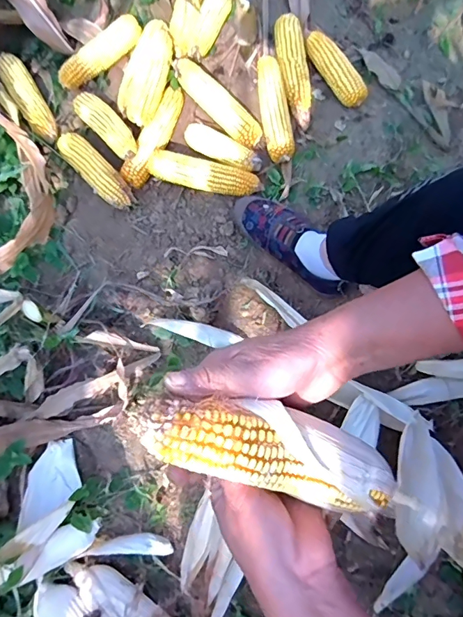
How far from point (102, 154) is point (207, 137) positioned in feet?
0.678

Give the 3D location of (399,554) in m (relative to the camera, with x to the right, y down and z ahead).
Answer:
(0.259, 0.378, 0.669)

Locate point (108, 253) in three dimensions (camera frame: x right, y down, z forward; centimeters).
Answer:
(-23.0, -10.4, 82.8)

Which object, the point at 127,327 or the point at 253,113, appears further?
the point at 253,113

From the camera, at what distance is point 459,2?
884 mm

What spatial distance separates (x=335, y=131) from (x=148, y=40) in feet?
1.350

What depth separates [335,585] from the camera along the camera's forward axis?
11.34 inches

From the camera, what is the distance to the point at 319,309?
0.797 metres

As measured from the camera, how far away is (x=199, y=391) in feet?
0.940

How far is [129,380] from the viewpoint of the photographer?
0.760 meters

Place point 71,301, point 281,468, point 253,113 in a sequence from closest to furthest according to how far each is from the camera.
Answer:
point 281,468 < point 71,301 < point 253,113

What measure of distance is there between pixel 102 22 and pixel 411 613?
1.213 meters

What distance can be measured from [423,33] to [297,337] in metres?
0.912

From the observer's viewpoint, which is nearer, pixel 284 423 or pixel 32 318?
pixel 284 423

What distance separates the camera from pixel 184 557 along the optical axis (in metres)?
0.701

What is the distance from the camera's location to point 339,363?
306 millimetres

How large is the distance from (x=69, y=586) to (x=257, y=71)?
3.177 ft

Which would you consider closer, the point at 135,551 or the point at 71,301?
the point at 135,551

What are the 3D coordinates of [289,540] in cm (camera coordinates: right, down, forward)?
(3.8, 15.3, 29.0)

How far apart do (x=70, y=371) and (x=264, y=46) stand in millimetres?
706

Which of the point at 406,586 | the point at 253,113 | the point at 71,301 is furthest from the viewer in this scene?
the point at 253,113

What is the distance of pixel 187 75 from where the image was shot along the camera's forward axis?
79.1 centimetres

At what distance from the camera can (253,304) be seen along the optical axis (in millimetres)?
787
